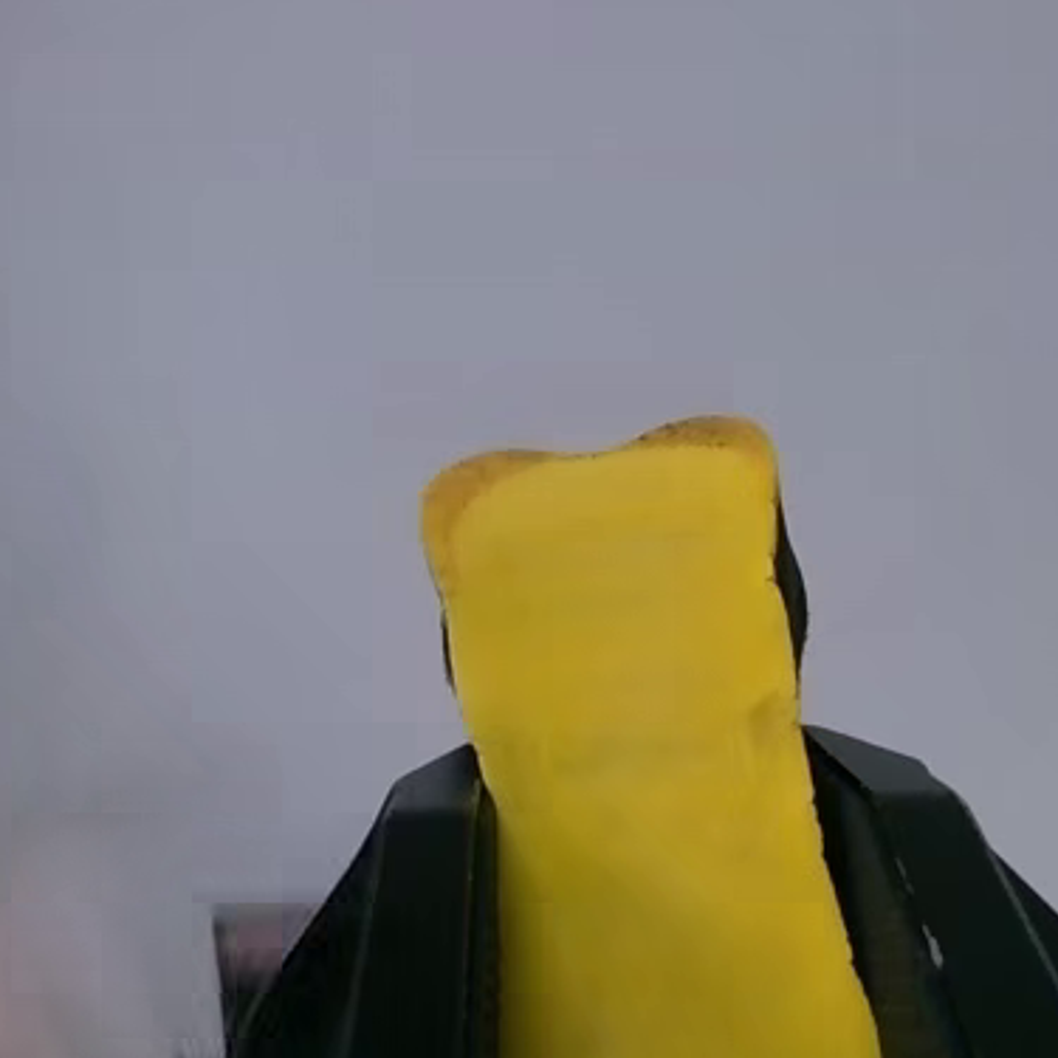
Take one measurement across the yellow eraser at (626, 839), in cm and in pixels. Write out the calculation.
Actual span ≈ 2.3 cm
Endpoints: (497, 856), (816, 815)
Apparent span = √((816 − 497)² + (856 − 815)²) = 322 px
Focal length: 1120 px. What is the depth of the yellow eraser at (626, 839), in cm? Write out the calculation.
Distance from the camera = focal length × actual span / apparent span = 1120 × 2.3 / 322 = 8.0 cm
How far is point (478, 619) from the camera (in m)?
0.09
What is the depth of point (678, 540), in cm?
8.4
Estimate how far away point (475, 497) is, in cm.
9.0
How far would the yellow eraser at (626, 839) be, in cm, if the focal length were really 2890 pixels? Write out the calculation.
Distance from the camera = focal length × actual span / apparent span = 2890 × 2.3 / 322 = 20.6 cm
